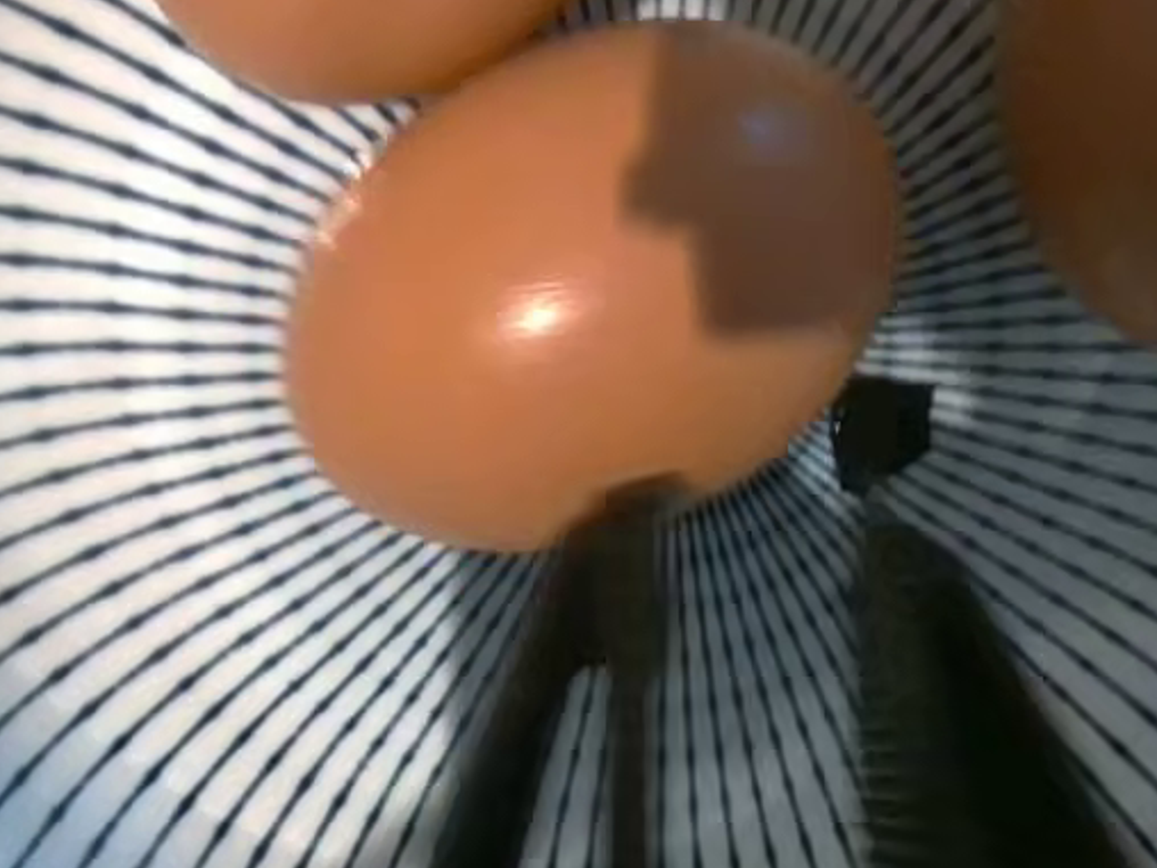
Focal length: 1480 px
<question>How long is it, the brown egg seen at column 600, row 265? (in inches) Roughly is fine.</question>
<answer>2 inches.</answer>
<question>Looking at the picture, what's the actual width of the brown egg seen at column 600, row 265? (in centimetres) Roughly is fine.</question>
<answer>4 centimetres.</answer>
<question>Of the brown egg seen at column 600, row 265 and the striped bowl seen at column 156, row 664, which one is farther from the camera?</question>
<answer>The striped bowl.</answer>
